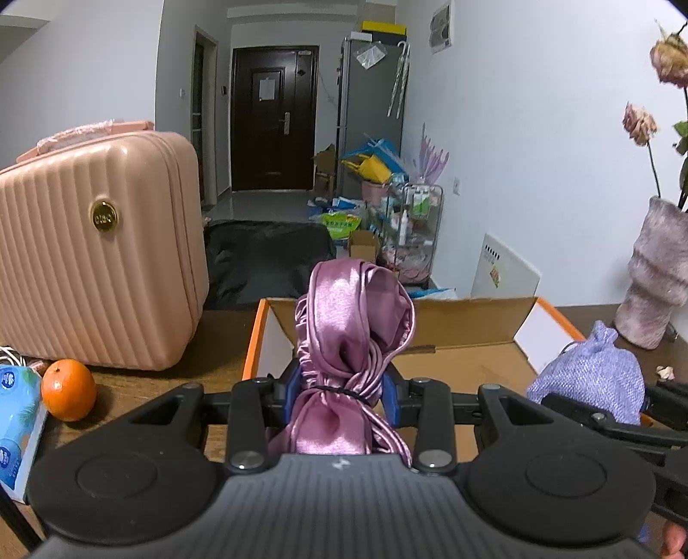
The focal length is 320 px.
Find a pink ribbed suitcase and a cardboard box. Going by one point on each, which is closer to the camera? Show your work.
Pink ribbed suitcase: at (103, 270), depth ~ 22.4 cm
Cardboard box: at (361, 241), depth ~ 205.9 cm
Depths: 22.4 < 205.9
Answer: pink ribbed suitcase
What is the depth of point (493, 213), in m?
1.279
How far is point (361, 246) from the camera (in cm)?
199.3
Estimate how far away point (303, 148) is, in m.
4.245
